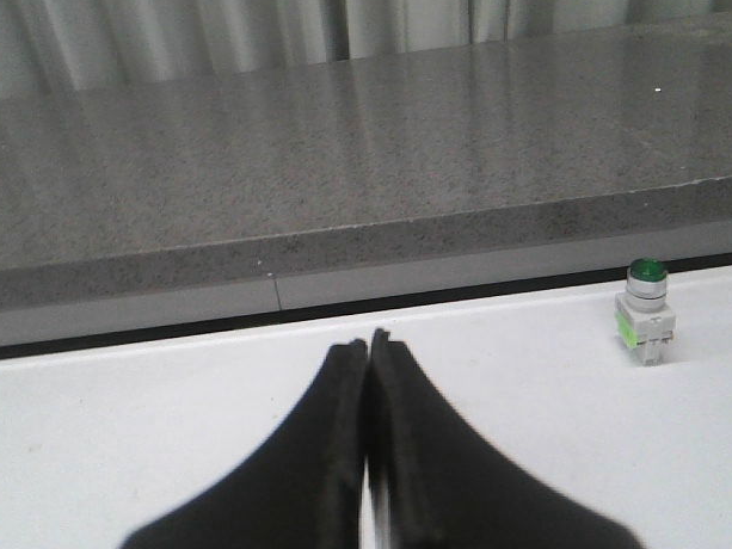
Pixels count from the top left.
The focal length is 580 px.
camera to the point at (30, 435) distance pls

465 mm

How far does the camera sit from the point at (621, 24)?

1050 mm

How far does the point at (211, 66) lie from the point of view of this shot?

1060 mm

